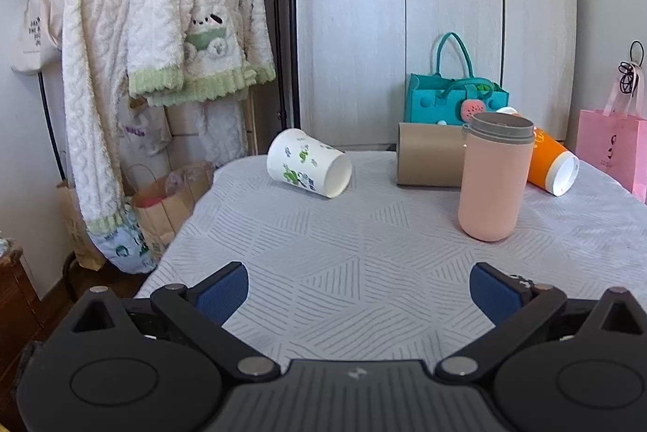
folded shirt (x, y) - not in the image
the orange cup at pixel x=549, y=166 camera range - 39 centimetres
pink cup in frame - yep
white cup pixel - x=306, y=168
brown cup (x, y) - x=427, y=160
